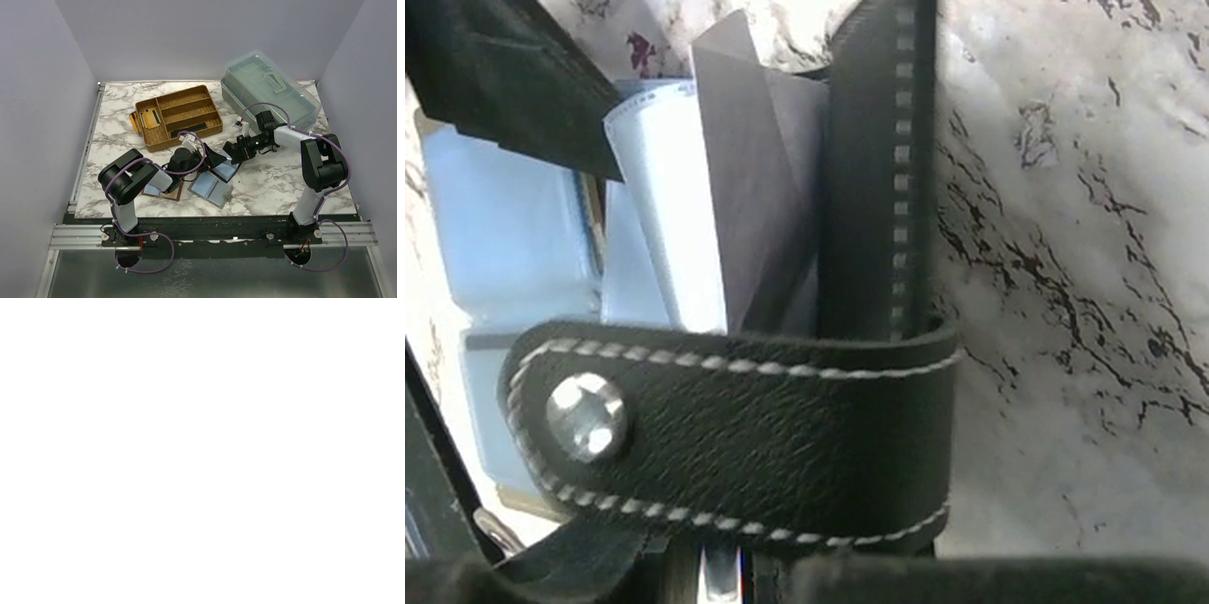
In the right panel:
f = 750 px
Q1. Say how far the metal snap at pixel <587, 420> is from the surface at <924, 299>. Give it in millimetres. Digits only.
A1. 38

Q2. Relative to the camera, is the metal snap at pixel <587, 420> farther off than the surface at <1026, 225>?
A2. No

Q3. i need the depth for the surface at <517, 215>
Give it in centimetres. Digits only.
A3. 23.6

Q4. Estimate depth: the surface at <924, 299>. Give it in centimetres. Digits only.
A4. 8.2

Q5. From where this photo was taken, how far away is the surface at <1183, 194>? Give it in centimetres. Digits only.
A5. 12.7

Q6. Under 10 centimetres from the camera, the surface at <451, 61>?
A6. No

